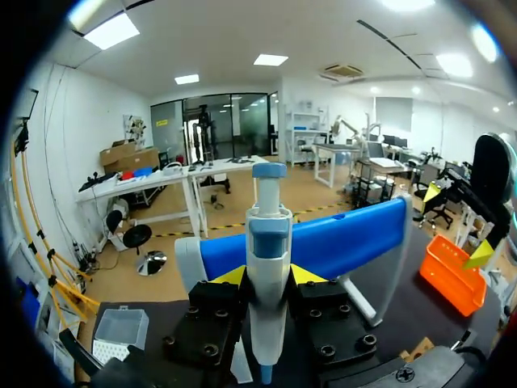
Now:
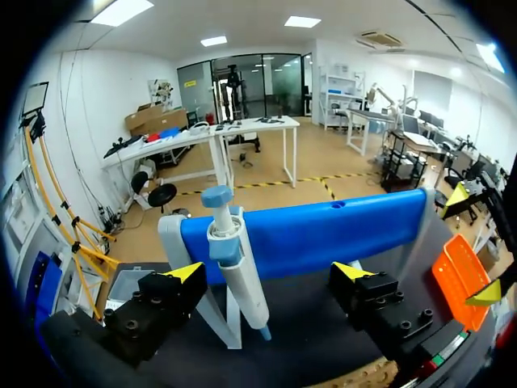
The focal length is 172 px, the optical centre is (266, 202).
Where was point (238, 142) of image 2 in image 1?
[209, 184]
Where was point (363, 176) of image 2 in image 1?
[334, 207]
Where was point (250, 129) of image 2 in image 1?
[221, 170]
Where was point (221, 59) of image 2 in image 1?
[192, 98]
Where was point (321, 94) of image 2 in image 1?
[287, 132]
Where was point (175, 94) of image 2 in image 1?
[148, 132]
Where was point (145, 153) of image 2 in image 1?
[119, 191]
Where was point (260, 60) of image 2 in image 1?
[229, 100]
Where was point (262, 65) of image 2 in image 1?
[230, 106]
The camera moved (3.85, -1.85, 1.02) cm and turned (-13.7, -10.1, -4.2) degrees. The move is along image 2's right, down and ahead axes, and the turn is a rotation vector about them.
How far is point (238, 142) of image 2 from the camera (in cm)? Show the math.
Match in image 1: (209, 184)
Lens distortion: small
With the camera's turn undone = (209, 184) rotated by (13.7, 10.1, 4.2) degrees = (242, 139)
Parallax in x = 242 - 238 = 4 px, too small to triangulate
Depth by eye ~ 295.3 cm
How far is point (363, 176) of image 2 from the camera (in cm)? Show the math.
Match in image 1: (334, 207)
Lens distortion: too large to triangulate
Depth by eye ~ 209.0 cm
